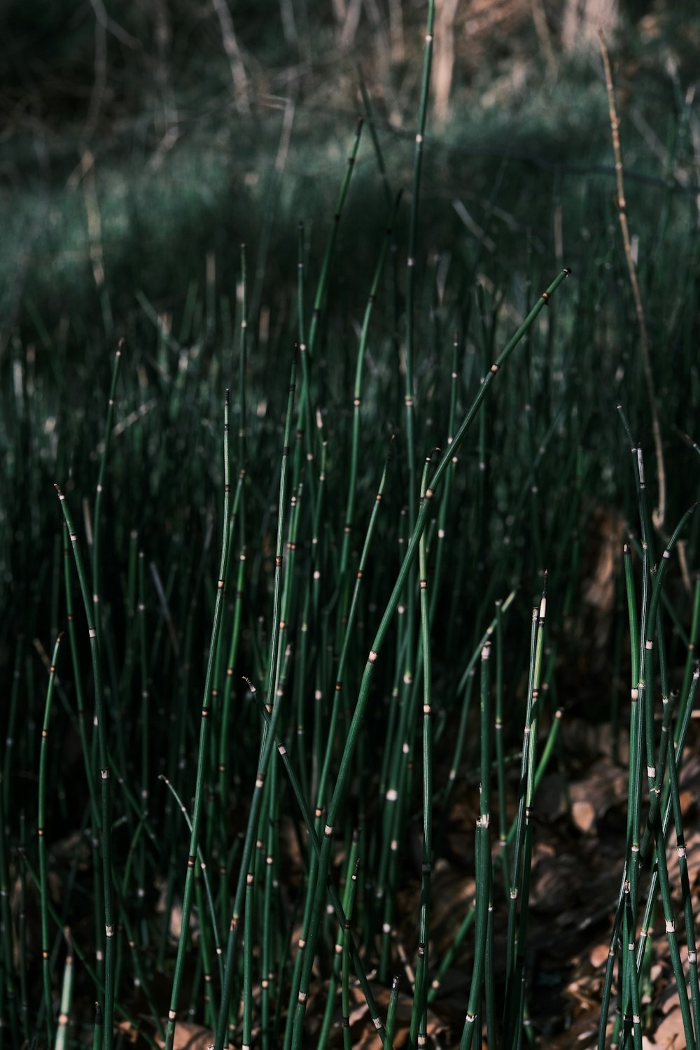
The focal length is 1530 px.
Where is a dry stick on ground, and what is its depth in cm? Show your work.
Position in the image: (636, 287)
Edges: (603, 35), (661, 526)
Apparent span = sqrt((661 - 603)**2 + (526 - 35)**2) = 494 px
Physical span ~ 55.0 cm
Depth = focal length * physical span / apparent span = 1530 * 55.0 / 494 = 170.3 cm
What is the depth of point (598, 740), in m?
1.879
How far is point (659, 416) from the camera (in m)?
1.859
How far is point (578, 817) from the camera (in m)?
1.749
